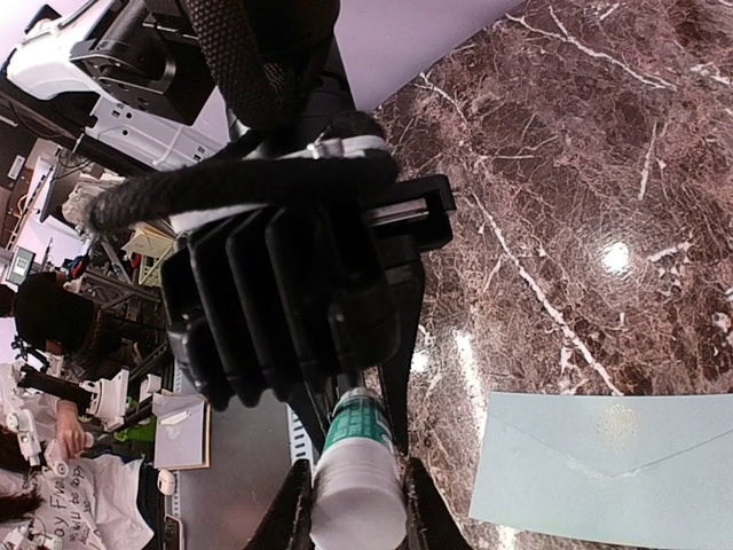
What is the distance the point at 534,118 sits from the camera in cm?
36.9

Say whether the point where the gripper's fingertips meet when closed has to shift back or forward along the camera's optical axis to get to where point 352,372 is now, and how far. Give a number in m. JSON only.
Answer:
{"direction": "back", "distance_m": 0.041}

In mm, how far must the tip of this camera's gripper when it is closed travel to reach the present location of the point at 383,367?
45

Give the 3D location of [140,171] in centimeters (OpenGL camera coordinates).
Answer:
(-40.1, 19.5, -64.0)

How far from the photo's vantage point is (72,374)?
7.201 feet

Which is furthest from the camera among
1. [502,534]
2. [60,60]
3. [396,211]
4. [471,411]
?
[471,411]

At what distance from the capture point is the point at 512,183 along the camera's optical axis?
364 mm

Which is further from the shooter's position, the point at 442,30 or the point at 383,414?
the point at 442,30

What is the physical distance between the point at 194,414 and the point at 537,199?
1.999ft

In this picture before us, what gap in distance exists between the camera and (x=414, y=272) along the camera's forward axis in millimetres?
126

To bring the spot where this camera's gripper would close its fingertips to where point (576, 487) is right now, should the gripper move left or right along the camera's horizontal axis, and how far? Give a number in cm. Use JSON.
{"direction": "right", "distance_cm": 16.1}

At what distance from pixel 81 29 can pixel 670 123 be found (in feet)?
1.51

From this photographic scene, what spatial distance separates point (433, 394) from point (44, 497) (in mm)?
876

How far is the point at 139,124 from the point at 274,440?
408 mm

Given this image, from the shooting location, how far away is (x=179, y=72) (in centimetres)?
14.5

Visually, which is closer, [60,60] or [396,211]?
[396,211]

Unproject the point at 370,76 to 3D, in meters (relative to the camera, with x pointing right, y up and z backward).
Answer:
(0.024, 0.317, -0.570)

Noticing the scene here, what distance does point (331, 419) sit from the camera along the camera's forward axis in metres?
0.14

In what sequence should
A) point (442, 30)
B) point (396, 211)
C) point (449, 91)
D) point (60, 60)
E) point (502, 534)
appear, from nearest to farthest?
point (396, 211) < point (60, 60) < point (502, 534) < point (449, 91) < point (442, 30)

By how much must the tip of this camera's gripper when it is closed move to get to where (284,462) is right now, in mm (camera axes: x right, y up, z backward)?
(-88, -177, -348)

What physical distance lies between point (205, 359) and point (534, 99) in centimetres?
44.4

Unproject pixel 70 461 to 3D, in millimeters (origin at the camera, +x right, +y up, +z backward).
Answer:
(-689, -447, -703)

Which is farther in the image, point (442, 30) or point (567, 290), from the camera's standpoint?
point (442, 30)

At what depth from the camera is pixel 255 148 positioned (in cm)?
13.6

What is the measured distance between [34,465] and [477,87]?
1.04 metres

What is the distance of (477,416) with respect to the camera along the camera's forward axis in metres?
0.31

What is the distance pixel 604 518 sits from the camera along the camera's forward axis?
0.20 metres
